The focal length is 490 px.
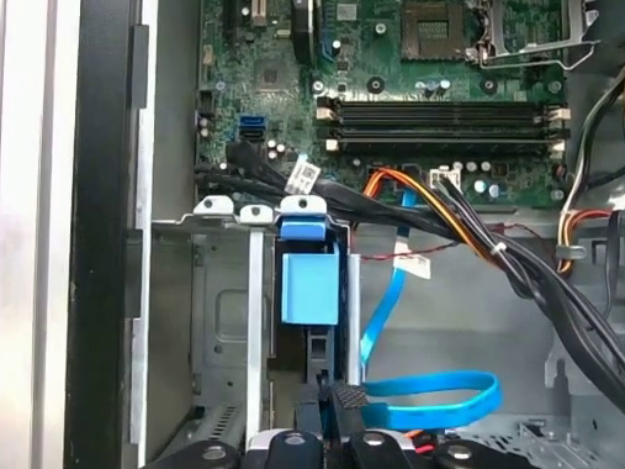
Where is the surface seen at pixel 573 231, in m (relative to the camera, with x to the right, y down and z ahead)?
(0.160, -0.002, 0.304)

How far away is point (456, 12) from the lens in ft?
1.07

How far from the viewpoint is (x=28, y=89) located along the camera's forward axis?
13.81 inches

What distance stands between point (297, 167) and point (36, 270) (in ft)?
0.73

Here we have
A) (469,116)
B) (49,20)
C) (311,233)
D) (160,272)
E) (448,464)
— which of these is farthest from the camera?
(49,20)

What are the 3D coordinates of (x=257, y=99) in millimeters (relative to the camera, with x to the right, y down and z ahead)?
(-38, -91, 327)

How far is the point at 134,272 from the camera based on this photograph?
173mm

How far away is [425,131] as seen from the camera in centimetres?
32.0

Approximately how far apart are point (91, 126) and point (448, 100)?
0.773ft

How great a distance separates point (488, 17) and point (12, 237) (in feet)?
1.20

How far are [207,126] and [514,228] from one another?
0.22 metres

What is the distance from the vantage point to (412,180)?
282 mm

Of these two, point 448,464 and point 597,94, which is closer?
point 448,464

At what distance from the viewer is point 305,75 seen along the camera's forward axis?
12.91 inches

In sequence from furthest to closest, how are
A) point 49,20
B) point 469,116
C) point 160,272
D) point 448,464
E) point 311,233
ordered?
point 49,20 > point 469,116 > point 160,272 > point 311,233 > point 448,464

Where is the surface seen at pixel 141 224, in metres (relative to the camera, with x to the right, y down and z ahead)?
(-0.062, -0.004, 0.175)

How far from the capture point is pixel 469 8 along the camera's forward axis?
0.33 m

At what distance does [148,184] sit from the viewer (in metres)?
0.18

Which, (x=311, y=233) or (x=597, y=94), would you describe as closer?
(x=311, y=233)

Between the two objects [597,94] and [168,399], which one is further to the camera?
[597,94]

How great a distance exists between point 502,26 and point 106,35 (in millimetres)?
263

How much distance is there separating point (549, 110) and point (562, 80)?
0.03 metres

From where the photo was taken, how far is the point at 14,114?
350 millimetres
